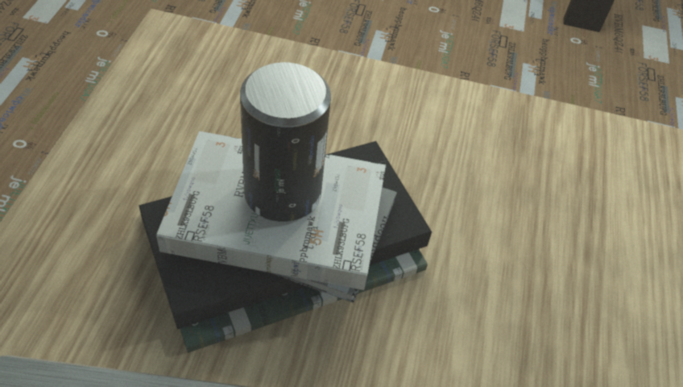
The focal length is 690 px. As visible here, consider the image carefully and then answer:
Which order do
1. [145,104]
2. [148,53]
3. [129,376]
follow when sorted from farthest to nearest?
[148,53] > [145,104] > [129,376]

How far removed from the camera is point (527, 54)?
6.080ft

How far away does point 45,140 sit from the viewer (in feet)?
5.00

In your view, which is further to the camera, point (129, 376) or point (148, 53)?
point (148, 53)

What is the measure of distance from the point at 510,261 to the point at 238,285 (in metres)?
0.26

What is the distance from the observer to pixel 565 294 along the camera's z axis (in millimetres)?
639

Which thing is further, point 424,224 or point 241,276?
point 424,224

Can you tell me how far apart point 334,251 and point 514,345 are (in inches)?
7.17

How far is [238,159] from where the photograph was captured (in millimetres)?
615

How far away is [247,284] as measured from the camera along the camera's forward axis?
577mm

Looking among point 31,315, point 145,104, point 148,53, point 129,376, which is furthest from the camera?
point 148,53

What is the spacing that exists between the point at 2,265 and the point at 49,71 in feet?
3.87

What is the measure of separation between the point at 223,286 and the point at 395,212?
17.1 centimetres

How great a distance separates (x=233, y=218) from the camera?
0.57m

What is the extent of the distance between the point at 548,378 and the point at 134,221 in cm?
39.6

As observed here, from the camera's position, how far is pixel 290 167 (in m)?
0.52

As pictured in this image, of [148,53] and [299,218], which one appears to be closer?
[299,218]

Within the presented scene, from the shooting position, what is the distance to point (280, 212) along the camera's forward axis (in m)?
0.56

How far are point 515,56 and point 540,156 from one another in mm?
1173

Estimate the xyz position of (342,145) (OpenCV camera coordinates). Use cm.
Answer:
(0.1, -5.1, 73.2)

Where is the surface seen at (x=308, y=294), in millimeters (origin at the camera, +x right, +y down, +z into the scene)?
(-29, 88, 604)

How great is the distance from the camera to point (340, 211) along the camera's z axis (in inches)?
23.15

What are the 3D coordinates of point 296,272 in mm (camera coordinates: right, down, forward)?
(-37, 64, 565)
